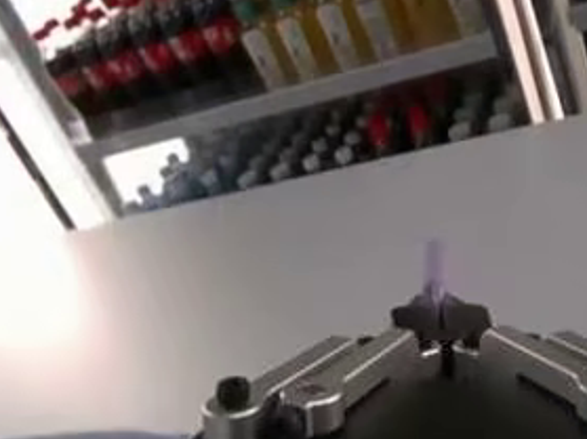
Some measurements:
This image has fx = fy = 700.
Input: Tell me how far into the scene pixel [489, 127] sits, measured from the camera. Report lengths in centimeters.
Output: 110.2 centimeters.
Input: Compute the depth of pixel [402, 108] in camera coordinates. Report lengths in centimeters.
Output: 124.8 centimeters.
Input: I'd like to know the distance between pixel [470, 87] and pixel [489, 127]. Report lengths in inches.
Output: 7.1 inches.
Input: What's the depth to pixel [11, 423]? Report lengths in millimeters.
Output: 519 millimeters.
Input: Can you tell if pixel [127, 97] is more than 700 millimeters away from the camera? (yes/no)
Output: Yes.
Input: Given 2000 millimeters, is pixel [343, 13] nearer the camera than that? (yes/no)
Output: Yes.
